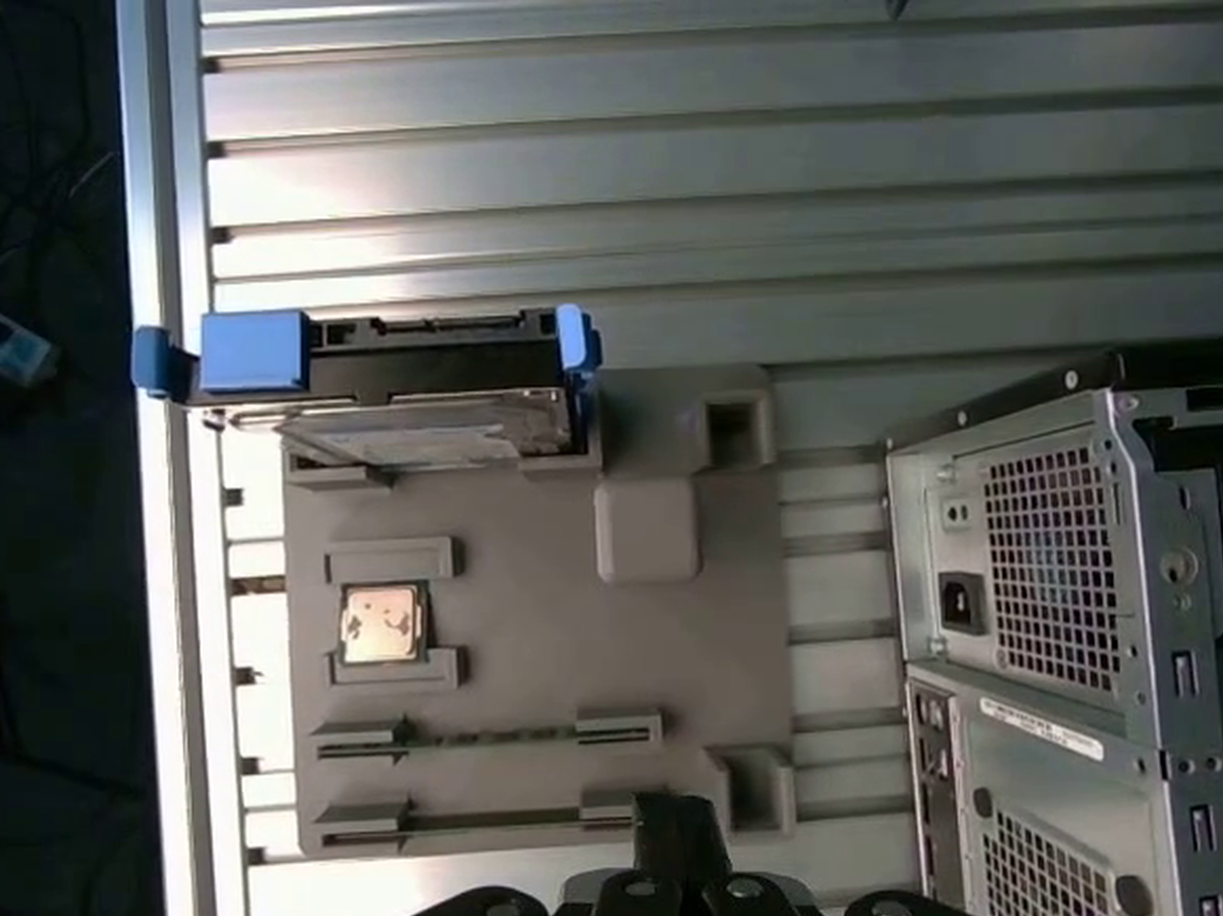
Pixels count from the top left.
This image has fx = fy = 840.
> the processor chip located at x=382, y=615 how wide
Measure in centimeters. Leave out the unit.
3.5
